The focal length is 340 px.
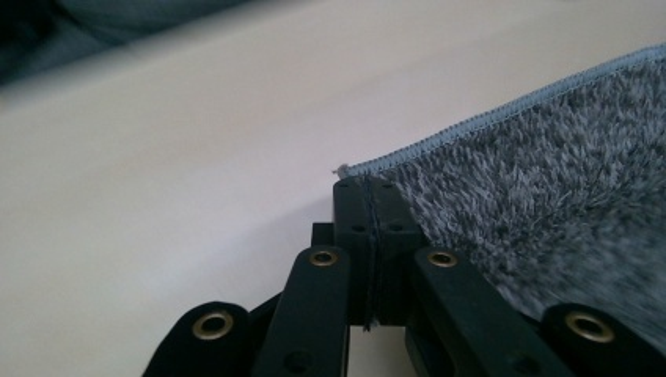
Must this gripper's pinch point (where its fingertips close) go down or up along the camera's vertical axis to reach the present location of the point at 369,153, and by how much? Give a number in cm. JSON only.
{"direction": "up", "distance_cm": 3.5}

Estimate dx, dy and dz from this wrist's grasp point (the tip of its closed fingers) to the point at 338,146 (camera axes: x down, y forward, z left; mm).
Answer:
(-40, 156, 5)

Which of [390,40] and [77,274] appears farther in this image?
[390,40]

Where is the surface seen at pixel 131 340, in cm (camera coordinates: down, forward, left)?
(9.2, 20.5, 12.3)

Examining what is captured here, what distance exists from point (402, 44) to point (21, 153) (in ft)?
1.156

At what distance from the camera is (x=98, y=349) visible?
20.4 centimetres

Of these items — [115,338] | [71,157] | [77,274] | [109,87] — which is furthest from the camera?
[109,87]

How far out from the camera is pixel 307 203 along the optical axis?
0.802 ft

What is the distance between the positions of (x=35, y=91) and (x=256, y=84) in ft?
0.717

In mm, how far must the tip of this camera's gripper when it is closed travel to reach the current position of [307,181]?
144

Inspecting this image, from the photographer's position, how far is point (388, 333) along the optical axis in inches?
7.77

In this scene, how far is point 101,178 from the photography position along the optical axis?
0.881 ft

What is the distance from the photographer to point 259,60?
328 mm

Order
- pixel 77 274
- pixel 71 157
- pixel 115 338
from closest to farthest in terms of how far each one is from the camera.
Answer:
pixel 115 338 < pixel 77 274 < pixel 71 157

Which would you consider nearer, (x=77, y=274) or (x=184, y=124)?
(x=77, y=274)

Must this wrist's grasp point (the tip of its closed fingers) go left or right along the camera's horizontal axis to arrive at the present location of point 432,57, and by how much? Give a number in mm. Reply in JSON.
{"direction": "right", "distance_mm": 83}

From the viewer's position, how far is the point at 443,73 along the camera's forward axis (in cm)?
30.4

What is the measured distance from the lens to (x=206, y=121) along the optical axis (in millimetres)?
292

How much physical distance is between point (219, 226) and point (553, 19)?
0.368 m

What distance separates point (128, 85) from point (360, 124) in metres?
0.228

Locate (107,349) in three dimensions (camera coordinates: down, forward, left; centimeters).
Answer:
(9.7, 20.3, 13.6)

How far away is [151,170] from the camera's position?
10.60 inches

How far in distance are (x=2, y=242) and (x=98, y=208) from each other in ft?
0.221

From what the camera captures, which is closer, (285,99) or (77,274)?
(77,274)

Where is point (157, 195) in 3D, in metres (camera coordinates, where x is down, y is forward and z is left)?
(0.005, 0.257, 0.133)

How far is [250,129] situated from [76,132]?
0.514 ft

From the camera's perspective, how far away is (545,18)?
33.7 centimetres
